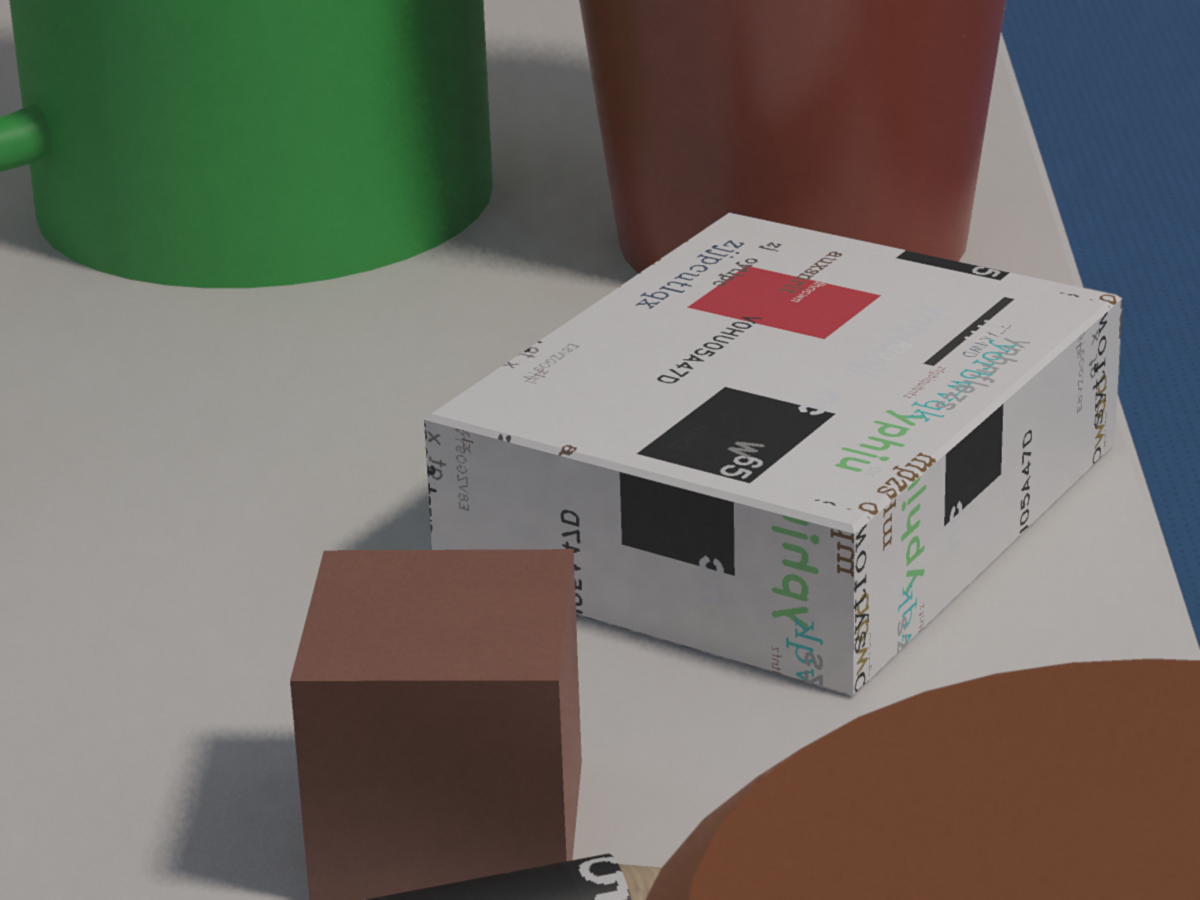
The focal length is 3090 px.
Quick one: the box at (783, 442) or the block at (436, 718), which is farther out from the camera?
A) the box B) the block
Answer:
A
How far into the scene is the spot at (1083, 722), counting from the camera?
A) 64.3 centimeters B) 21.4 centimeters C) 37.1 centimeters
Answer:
B
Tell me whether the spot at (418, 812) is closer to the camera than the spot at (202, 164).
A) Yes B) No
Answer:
A
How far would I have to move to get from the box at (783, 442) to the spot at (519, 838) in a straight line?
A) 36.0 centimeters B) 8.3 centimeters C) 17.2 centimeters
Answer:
B
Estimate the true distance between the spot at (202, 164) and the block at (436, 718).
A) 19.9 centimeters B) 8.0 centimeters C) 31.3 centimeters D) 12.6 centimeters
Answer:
A
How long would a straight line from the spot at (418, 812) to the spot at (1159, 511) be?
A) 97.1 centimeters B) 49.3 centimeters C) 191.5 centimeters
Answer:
C
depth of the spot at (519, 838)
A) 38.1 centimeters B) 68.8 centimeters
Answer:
A
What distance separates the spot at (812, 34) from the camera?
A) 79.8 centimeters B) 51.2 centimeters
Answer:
B
